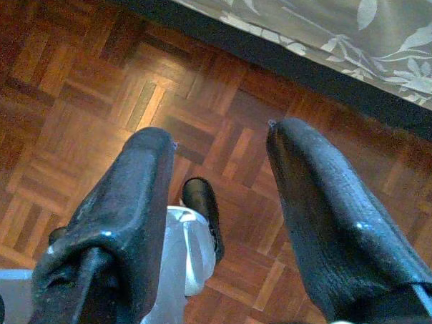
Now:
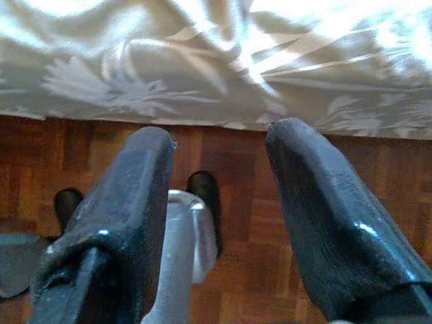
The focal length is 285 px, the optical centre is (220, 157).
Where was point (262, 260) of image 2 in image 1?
[250, 220]
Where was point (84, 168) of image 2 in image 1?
[113, 72]
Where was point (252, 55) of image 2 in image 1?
out of view
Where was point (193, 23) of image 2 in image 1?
out of view
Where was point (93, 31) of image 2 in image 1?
out of view
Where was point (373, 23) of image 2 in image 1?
out of view
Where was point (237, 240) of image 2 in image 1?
[234, 192]
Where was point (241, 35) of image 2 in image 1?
out of view
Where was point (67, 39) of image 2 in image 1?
out of view
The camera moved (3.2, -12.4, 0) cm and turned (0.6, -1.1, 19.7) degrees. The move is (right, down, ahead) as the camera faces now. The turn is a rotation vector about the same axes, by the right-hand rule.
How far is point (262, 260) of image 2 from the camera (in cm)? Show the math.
Match in image 1: (250, 220)
Lens distortion: small
Corrected for the turn = (250, 220) rotated by (-0.6, 1.1, -19.7) degrees = (276, 208)
Shift in y = 208 - 260 = -52 px
Pixels from centre = 208 - 157 = 51 px
Depth = (focal length × move down - pixels from centre × move ahead) / shift = (285 × (-12.4) - 51 × 0) / (-52) = (-3534 - 0) / (-52) = -3534 / (-52) = 68.0 cm
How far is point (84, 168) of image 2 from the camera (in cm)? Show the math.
Match in image 1: (113, 72)
Lens distortion: small
Corrected for the turn = (113, 72) rotated by (-0.6, 1.1, -19.7) degrees = (98, 115)
Shift in y = 115 - 168 = -53 px
Pixels from centre = 115 - 157 = -42 px
Depth = (focal length × move down - pixels from centre × move ahead) / shift = (285 × (-12.4) - (-42) × 0) / (-53) = (-3534 - 0) / (-53) = -3534 / (-53) = 66.7 cm
